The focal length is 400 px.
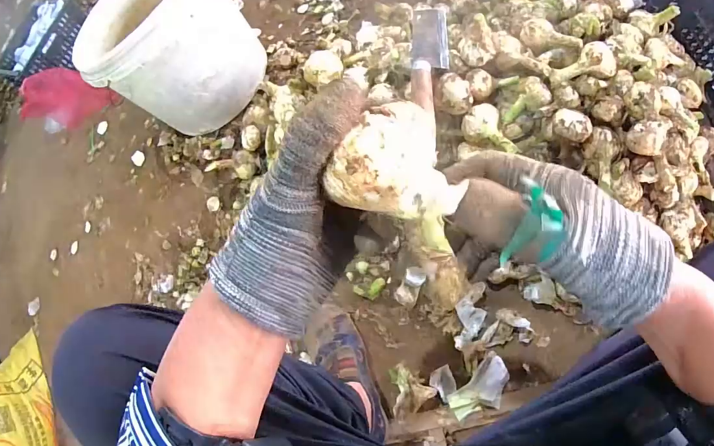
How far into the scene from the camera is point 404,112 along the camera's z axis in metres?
0.18

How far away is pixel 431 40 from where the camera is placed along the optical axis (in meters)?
0.54

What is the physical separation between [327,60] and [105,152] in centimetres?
65.7

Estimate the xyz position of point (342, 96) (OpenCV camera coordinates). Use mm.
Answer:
(-8, -54, 166)

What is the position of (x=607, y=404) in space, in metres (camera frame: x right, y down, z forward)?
(0.180, 0.131, 0.227)

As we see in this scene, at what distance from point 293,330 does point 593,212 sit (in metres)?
0.17

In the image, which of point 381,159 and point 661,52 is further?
point 661,52

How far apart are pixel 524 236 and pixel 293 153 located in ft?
0.35

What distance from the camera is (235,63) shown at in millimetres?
683

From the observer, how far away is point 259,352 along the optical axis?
0.21 metres

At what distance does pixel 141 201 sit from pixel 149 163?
93mm

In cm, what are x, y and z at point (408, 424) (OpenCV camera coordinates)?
(7.0, 30.6, 55.1)

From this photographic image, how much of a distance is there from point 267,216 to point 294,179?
0.077 ft

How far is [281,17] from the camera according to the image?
2.753 feet

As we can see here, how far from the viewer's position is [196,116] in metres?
0.73

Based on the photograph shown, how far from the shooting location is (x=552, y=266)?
0.17m

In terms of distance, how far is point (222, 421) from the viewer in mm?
196

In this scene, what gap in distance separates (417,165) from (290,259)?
0.252ft

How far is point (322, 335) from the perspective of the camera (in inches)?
23.81
